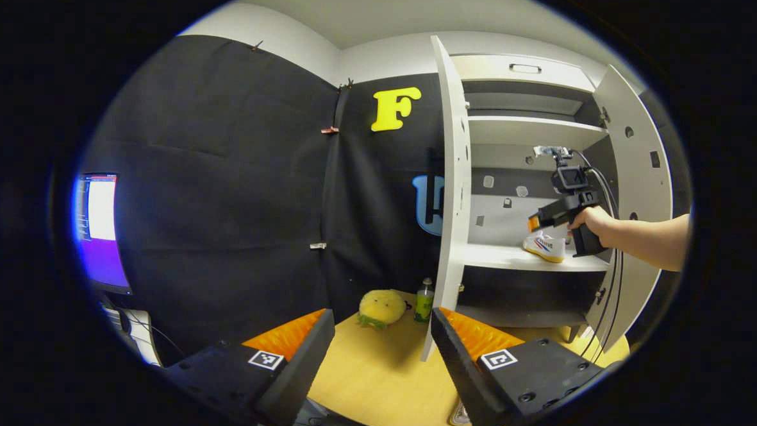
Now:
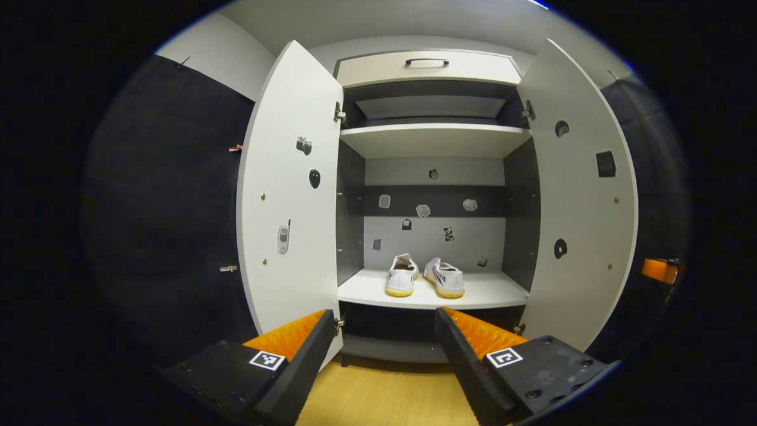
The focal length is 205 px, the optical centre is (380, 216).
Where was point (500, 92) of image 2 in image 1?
[580, 97]
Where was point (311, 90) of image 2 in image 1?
[455, 80]
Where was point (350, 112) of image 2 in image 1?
hidden
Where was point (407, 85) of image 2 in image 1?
[509, 84]
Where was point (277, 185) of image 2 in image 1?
[460, 153]
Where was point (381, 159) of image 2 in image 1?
[484, 144]
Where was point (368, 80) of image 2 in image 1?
[478, 77]
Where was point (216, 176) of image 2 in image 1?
[310, 155]
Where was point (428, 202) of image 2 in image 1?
[525, 184]
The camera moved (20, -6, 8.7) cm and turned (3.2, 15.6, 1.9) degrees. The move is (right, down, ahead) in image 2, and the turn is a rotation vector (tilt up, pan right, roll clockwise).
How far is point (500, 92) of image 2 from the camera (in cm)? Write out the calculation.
Same point in image 1: (580, 97)
Lens distortion: too large to triangulate
Estimated depth ≈ 41.4 cm
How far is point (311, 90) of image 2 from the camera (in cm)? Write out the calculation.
Same point in image 1: (455, 80)
Lens distortion: too large to triangulate
Estimated depth ≈ 32.4 cm
